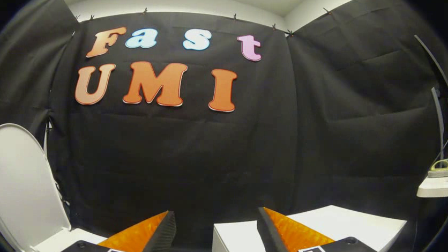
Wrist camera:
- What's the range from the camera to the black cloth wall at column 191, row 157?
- 98.5 centimetres
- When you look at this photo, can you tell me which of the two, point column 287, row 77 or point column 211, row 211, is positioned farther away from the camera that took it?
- point column 287, row 77
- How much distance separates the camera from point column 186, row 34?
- 107.0 centimetres
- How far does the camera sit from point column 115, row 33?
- 94.7 centimetres
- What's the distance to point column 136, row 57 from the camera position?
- 97.7 centimetres
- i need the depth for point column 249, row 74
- 112.6 centimetres
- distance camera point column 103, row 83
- 91.8 centimetres
